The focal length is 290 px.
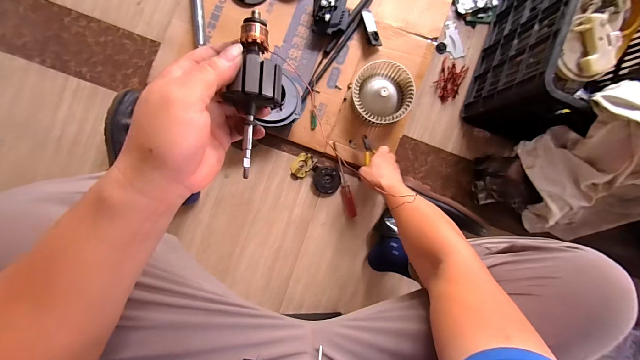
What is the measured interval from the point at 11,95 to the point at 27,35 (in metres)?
0.153

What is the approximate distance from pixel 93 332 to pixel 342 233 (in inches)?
23.07

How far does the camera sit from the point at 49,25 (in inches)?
28.34

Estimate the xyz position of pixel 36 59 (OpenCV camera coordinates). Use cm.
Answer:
(-68.8, -29.3, 71.8)

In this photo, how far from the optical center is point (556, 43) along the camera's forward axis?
50.6 centimetres

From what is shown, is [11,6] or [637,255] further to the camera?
[637,255]

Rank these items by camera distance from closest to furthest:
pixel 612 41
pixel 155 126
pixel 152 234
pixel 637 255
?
1. pixel 155 126
2. pixel 152 234
3. pixel 612 41
4. pixel 637 255

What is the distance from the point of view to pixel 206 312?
0.361 metres

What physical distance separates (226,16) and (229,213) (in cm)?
49.5

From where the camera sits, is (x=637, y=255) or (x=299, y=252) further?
(x=637, y=255)

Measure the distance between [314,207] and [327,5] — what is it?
1.613 feet

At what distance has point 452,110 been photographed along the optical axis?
30.96 inches

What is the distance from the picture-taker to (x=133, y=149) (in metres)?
0.190

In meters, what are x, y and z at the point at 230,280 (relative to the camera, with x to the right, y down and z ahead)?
(-0.222, 0.249, 0.728)

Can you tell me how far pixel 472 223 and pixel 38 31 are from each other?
1168 mm

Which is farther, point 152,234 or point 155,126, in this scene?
point 152,234

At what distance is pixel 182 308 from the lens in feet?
1.124

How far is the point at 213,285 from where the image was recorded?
388 mm

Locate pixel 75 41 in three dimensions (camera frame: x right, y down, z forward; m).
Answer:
(-0.601, -0.341, 0.728)

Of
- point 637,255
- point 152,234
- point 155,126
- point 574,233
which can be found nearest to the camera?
point 155,126

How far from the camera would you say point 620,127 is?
19.55 inches

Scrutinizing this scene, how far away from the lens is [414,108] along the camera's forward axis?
31.06 inches

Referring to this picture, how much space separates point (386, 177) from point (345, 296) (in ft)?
1.220
